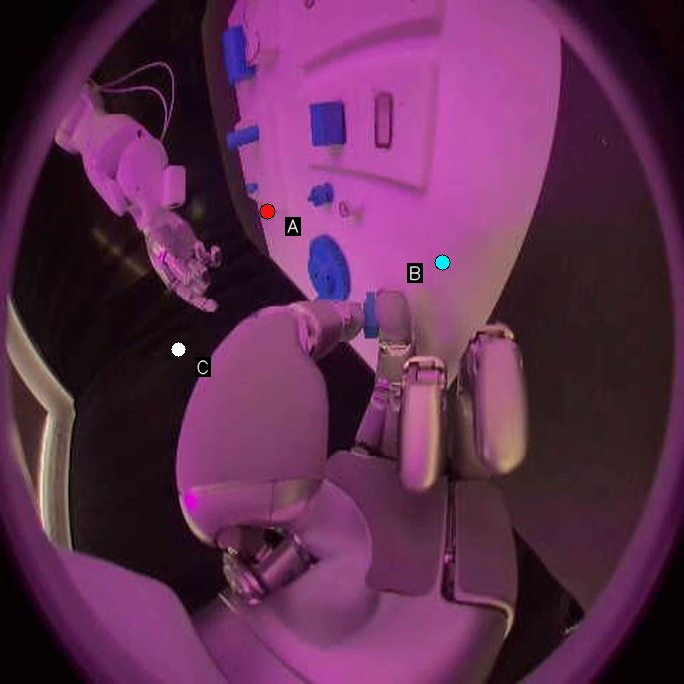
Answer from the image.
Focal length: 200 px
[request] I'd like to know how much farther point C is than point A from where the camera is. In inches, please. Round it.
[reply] 16 in
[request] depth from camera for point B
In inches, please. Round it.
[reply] 4 in
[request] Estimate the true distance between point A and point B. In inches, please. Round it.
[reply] 12 in
